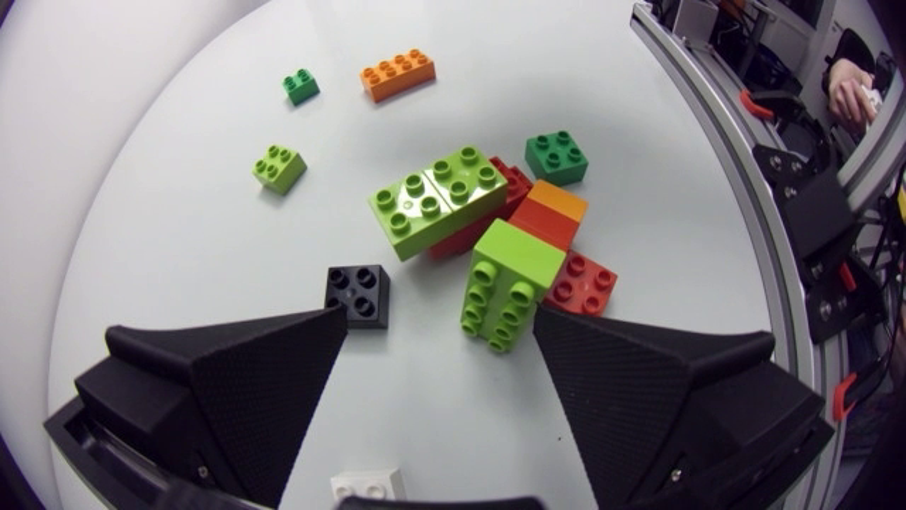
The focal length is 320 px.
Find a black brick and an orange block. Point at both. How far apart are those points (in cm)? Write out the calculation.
Black brick: pixel (358, 295), depth ≈ 15.9 cm
Orange block: pixel (551, 213), depth ≈ 15.4 cm
Gap in the image plane ≈ 10.6 cm
Depth gap = 15.9 - 15.4 = 0.5 cm
Distance = √(gap in the image plane² + depth gap²) = √(10.6² + 0.5²) = 10.6 cm
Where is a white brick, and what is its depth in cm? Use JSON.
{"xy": [370, 486], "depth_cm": 11.1}
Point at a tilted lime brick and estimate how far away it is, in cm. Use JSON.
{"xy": [504, 284], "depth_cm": 11.9}
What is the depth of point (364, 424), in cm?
14.5
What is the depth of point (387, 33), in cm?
34.5
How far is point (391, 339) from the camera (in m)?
0.17
